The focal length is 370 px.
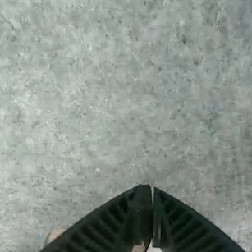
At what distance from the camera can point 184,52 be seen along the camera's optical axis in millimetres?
188

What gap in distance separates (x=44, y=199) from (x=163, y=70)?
0.115m

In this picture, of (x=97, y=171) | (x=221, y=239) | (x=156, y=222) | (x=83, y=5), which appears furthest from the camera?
(x=97, y=171)

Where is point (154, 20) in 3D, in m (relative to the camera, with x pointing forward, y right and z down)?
(0.184, 0.014, -0.052)

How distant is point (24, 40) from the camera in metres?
0.200

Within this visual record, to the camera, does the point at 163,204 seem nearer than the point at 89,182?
Yes

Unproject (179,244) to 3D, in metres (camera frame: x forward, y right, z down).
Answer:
(0.102, 0.015, 0.033)

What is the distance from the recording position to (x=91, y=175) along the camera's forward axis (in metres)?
0.228

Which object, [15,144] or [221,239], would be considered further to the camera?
[15,144]

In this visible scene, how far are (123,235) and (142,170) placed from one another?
0.364ft

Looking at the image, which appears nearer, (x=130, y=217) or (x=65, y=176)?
(x=130, y=217)

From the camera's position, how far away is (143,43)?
0.189m

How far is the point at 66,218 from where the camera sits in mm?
247

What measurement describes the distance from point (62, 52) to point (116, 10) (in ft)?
0.119

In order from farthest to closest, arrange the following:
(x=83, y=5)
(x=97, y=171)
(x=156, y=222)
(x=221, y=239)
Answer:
(x=97, y=171) → (x=83, y=5) → (x=156, y=222) → (x=221, y=239)

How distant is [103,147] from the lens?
21.8 cm

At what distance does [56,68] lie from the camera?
0.666ft

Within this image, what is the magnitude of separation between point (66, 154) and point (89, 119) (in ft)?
0.092

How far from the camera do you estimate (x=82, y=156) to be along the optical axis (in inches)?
8.80

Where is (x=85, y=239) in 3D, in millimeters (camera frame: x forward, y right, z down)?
(103, -11, 31)

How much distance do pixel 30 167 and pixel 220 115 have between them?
11.9 centimetres

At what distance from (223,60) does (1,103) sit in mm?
125

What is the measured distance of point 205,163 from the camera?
21.4 cm
